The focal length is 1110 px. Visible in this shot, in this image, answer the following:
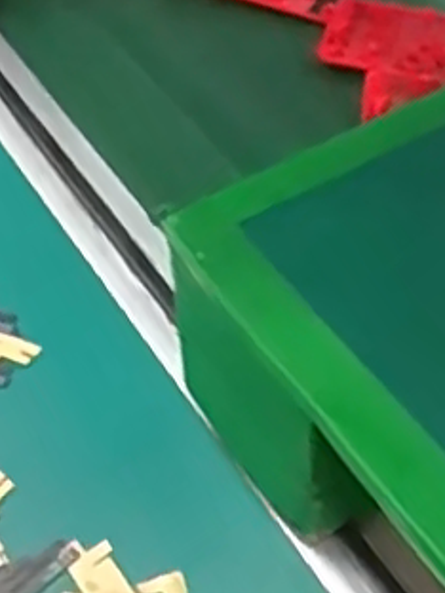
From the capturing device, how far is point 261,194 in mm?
408

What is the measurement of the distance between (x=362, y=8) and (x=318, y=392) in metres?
0.343

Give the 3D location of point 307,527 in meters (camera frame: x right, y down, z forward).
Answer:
(0.032, 0.086, 0.425)

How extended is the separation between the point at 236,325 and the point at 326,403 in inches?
2.15

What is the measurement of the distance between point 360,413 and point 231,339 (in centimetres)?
7.5

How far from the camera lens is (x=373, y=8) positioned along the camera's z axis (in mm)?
629

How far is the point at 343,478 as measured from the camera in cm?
41.0

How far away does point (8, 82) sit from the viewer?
0.644 meters

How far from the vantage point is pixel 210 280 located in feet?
1.263

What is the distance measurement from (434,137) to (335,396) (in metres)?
0.117

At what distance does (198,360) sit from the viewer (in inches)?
17.06

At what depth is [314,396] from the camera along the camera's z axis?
0.354 meters

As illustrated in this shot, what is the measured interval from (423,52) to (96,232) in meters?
0.215

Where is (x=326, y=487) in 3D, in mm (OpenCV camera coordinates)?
(37, 68, 407)

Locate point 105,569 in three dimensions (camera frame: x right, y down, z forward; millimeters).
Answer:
(-44, 102, 431)

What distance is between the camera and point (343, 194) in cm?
39.9

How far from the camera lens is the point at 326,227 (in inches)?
15.40

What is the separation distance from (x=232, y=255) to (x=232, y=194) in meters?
0.031
